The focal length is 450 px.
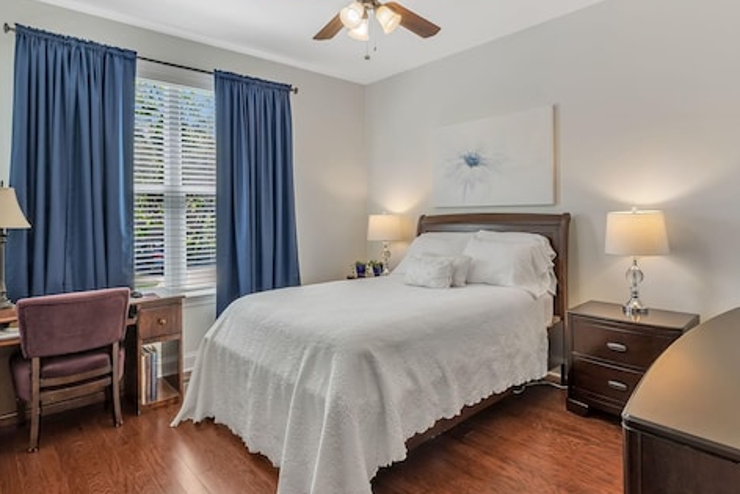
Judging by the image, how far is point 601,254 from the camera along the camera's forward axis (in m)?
3.11

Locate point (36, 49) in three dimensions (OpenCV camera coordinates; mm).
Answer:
(-2157, -1293, 2932)

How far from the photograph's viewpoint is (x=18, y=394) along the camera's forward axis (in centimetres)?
264

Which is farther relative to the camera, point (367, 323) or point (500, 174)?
point (500, 174)

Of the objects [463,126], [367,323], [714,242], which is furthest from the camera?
[463,126]

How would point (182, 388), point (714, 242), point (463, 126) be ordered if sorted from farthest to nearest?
point (463, 126), point (182, 388), point (714, 242)

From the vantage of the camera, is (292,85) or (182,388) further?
(292,85)

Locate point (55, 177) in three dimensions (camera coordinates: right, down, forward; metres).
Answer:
(-2.03, -0.46, 2.98)

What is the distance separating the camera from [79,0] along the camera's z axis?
119 inches

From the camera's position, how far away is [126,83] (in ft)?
10.8

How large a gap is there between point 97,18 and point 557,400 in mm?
4232

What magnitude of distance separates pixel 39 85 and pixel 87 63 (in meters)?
0.33

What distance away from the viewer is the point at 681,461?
0.86m

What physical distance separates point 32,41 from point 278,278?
2427mm

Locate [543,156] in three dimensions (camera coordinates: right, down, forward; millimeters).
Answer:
(1337, -706, 3324)

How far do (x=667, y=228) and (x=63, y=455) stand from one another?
12.3 feet

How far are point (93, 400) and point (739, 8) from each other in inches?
188

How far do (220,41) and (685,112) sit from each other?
11.6ft

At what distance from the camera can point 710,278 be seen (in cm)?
260

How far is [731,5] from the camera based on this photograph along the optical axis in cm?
242

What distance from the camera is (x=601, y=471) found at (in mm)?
2219

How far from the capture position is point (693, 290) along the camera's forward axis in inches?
106
